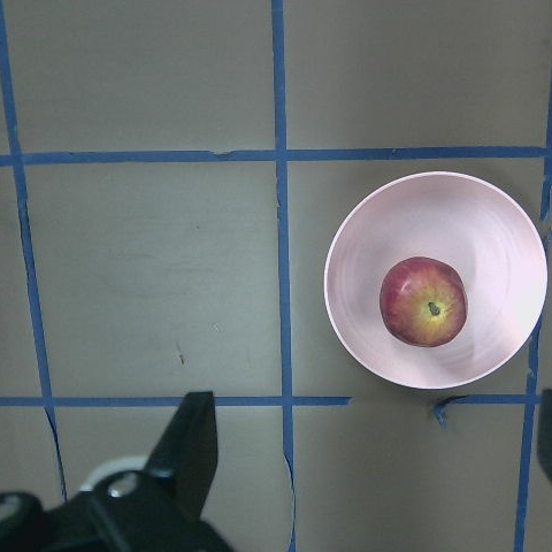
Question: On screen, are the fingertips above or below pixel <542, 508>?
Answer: above

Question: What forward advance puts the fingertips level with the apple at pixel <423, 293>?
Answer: approx. 27 centimetres

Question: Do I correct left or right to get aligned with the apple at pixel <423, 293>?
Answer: right

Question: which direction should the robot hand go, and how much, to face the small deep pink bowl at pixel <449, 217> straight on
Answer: right 8 centimetres, up 2 centimetres

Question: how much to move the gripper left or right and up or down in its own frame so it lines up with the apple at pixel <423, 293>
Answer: right 5 centimetres, down 3 centimetres

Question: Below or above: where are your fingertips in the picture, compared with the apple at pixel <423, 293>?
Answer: below

